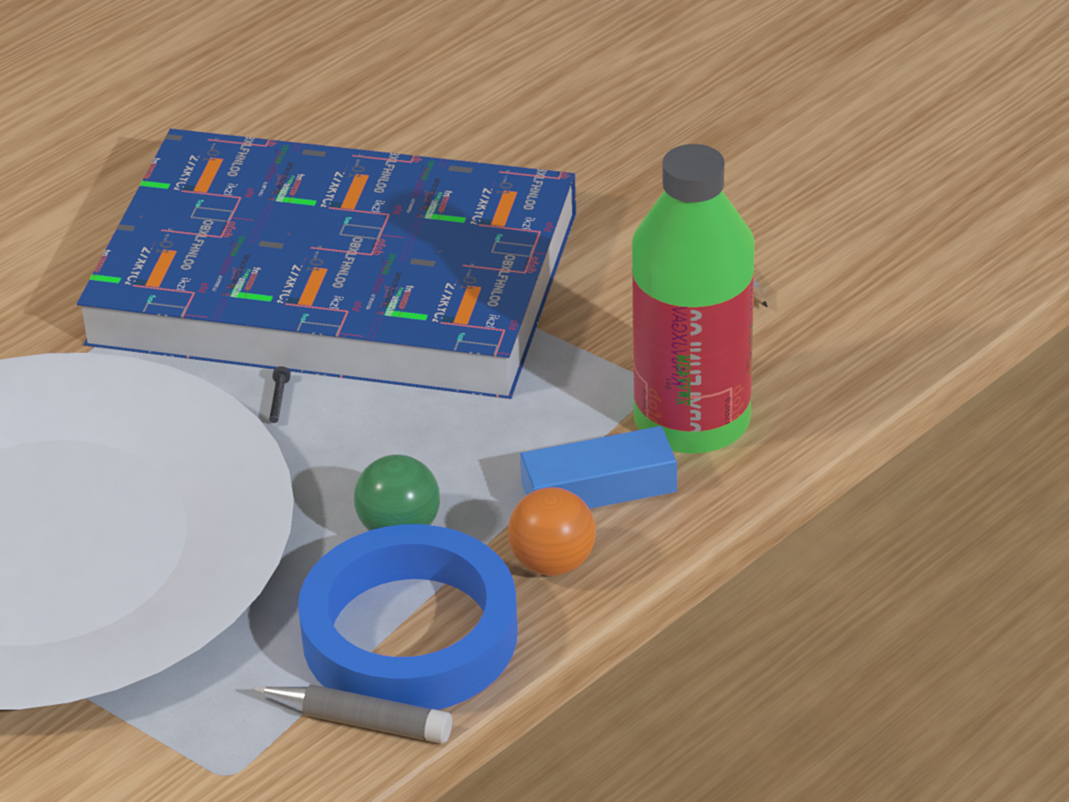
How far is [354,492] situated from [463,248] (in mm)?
194

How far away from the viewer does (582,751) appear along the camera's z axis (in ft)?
8.570

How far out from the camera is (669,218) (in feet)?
4.758

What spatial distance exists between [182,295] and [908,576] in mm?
1307

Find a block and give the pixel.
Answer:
[605,468]

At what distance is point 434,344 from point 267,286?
10.4 centimetres

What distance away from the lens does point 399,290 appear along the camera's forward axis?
5.208ft

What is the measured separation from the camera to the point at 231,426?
1.531 m

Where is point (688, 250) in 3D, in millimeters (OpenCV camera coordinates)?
(75, -73, 1449)

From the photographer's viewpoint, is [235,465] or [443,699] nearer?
[443,699]

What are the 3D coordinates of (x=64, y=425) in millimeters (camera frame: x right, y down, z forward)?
(-243, 13, 1548)

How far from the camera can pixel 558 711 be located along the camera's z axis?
264.9 cm

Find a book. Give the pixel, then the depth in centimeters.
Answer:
(333,262), 160.7 centimeters

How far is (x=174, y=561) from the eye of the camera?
1473mm

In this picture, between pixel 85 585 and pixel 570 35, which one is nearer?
pixel 85 585

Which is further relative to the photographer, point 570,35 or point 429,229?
point 570,35

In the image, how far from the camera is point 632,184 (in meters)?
1.700

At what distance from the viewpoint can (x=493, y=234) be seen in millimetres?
1621

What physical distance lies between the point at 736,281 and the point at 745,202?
229 millimetres
